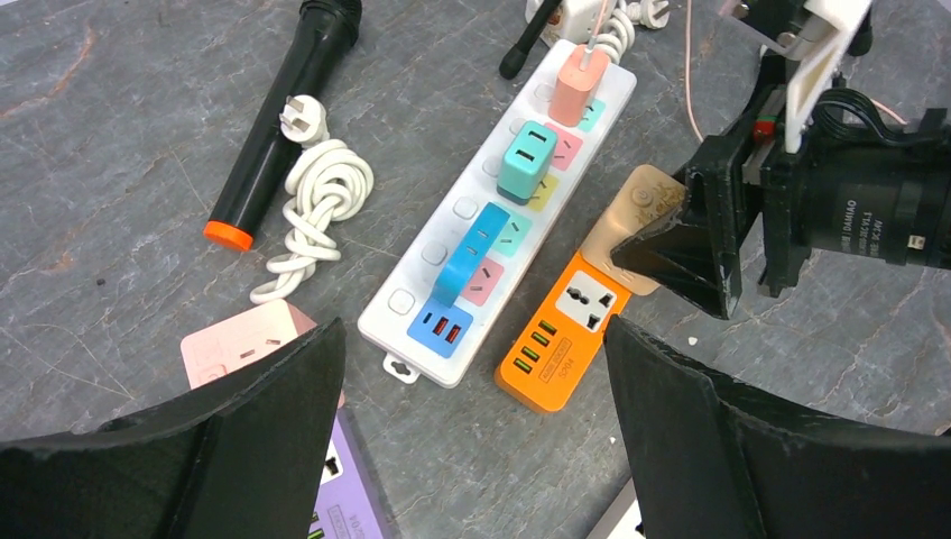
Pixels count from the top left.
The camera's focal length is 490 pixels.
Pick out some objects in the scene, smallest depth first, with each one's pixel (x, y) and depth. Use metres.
1. pink plug adapter: [212, 353], 0.251 m
2. blue plug: [464, 262], 0.281 m
3. purple power strip: [345, 506], 0.286 m
4. orange power strip: [545, 365], 0.321 m
5. teal plug adapter: [528, 158], 0.321 m
6. white power strip: [403, 302], 0.328 m
7. pink plug adapter: [576, 84], 0.348 m
8. white coiled power cord: [329, 182], 0.351 m
9. black microphone: [326, 29], 0.392 m
10. black microphone: [514, 61], 0.419 m

